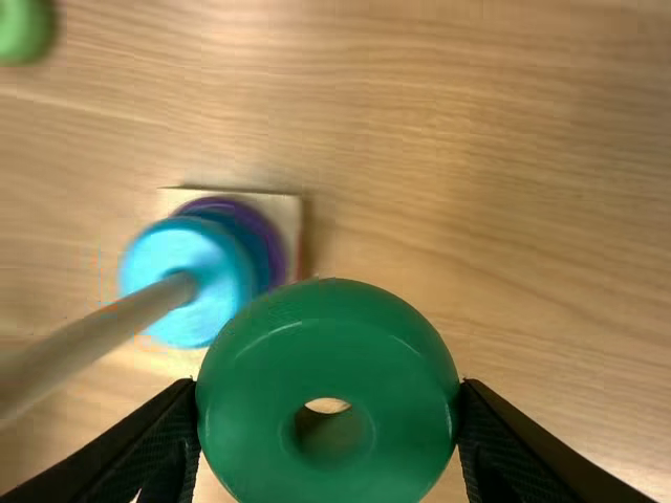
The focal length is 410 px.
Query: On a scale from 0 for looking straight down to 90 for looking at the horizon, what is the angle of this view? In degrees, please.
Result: Around 12 deg.
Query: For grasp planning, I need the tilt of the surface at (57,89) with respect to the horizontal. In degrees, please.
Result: Around 0 deg.
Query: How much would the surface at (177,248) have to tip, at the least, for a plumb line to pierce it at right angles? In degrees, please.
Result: Around 5 deg.
